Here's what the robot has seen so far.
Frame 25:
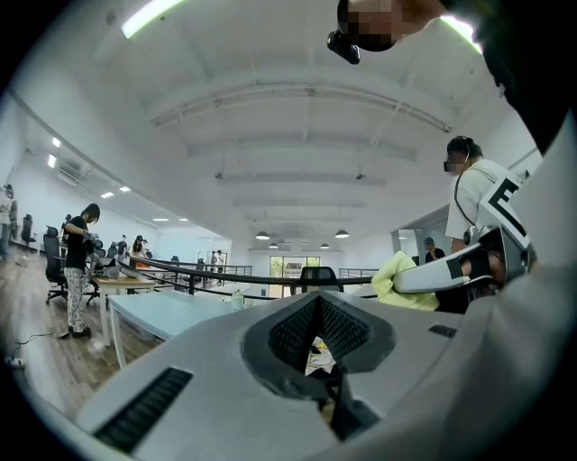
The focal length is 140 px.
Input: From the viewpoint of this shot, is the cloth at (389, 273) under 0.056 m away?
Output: No
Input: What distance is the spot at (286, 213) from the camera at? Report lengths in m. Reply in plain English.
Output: The range from the camera to the spot at (286, 213) is 5.90 m.
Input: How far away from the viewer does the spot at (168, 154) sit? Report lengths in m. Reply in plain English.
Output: Looking through the camera, the spot at (168, 154) is about 2.17 m away.
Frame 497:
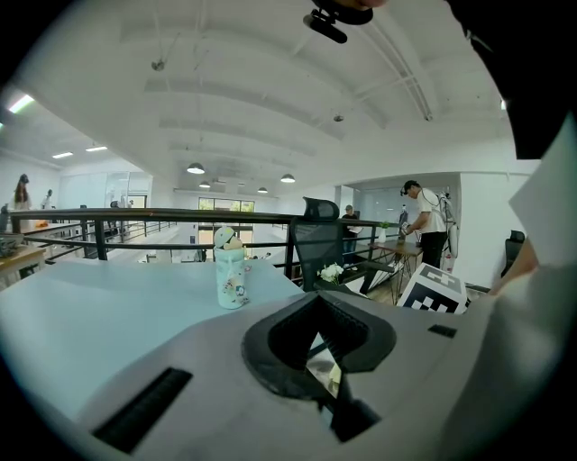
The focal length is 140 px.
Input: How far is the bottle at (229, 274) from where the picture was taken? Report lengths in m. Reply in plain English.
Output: The camera sees the bottle at (229, 274) at a depth of 0.30 m.
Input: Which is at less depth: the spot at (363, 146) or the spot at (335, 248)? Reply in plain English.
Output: Of the spot at (363, 146) and the spot at (335, 248), the camera is closer to the spot at (335, 248).
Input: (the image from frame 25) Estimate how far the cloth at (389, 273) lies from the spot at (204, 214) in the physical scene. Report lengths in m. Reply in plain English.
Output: The 3D distance between the spot at (204, 214) and the cloth at (389, 273) comes to 4.60 m.
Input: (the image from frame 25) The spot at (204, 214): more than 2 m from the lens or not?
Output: Yes
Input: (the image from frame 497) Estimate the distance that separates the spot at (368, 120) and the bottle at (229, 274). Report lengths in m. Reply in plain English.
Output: The spot at (368, 120) and the bottle at (229, 274) sit about 4.63 m from each other.
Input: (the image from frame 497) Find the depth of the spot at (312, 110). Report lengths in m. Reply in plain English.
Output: Measured from the camera, the spot at (312, 110) is 2.86 m away.
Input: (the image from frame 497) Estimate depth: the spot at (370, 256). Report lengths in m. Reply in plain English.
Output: The z-distance from the camera to the spot at (370, 256) is 1.82 m.
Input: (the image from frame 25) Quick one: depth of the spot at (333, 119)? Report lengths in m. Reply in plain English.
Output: The spot at (333, 119) has a depth from the camera of 2.16 m.
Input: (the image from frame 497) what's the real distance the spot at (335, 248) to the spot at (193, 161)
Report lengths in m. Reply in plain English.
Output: The Euclidean distance from the spot at (335, 248) to the spot at (193, 161) measures 6.22 m.
